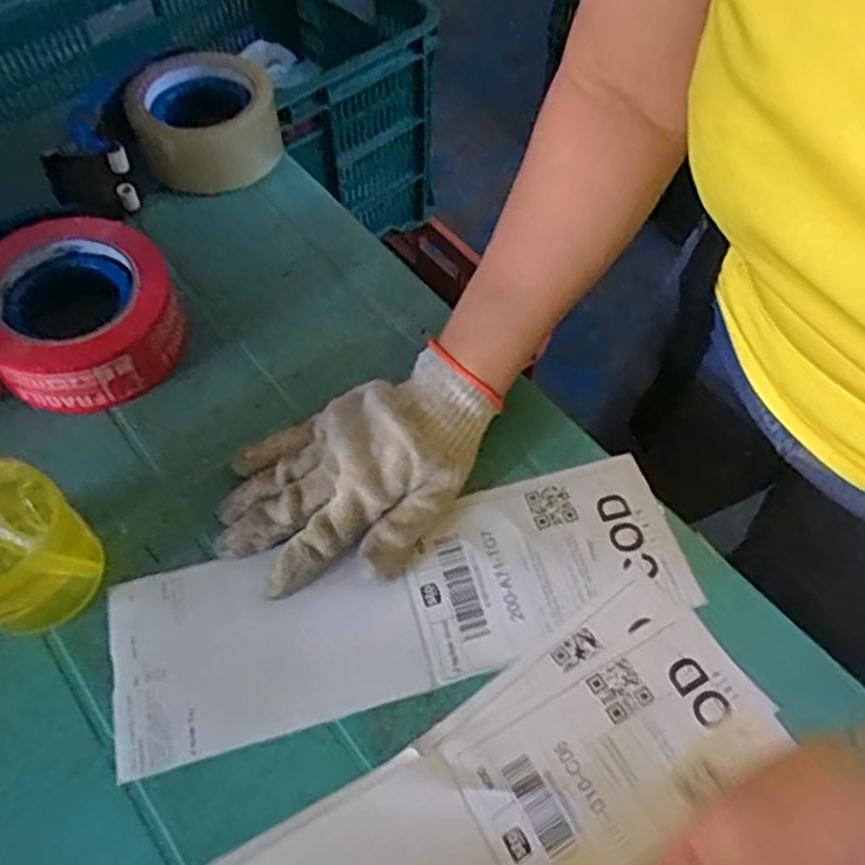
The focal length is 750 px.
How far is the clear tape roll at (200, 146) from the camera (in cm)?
57.4
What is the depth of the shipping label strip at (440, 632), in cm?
40.2
